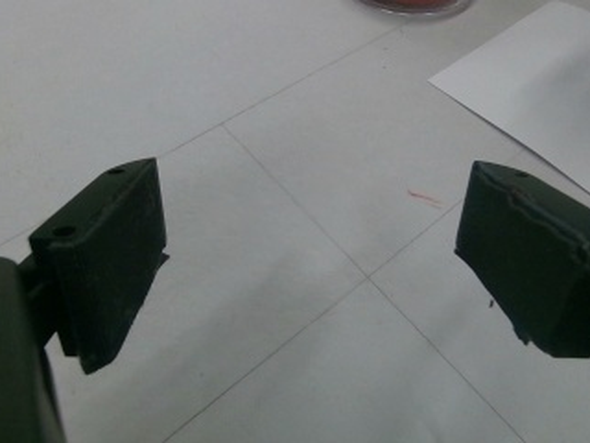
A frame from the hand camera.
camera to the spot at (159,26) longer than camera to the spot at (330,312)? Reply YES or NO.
YES.

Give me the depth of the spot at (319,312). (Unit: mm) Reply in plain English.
I'd estimate 133 millimetres.

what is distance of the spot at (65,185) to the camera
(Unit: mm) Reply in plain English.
Looks like 157 millimetres.

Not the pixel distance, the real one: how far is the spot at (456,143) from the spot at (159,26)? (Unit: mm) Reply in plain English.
I'd say 162 millimetres.

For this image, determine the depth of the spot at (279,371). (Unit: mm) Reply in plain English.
The spot at (279,371) sits about 123 millimetres away.

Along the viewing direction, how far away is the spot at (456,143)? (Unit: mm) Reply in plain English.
About 172 millimetres.

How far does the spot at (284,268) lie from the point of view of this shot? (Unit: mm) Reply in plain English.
It's about 141 millimetres away.

